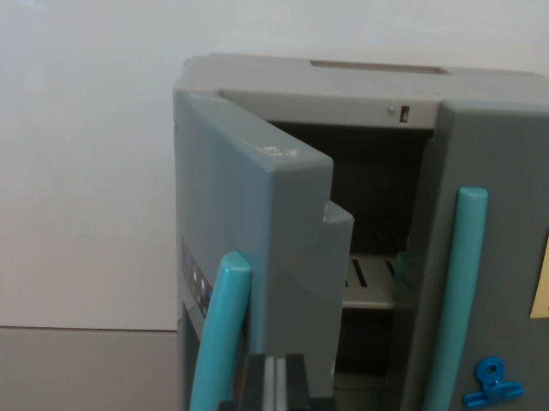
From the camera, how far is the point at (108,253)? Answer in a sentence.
Seen from the camera, the point at (108,253) lies at a depth of 0.573 m.

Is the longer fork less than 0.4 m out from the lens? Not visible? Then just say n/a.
n/a

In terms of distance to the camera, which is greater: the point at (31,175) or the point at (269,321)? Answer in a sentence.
Between the point at (31,175) and the point at (269,321), the more distant from the lens is the point at (31,175).

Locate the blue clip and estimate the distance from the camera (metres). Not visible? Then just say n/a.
(493,384), 0.313 m

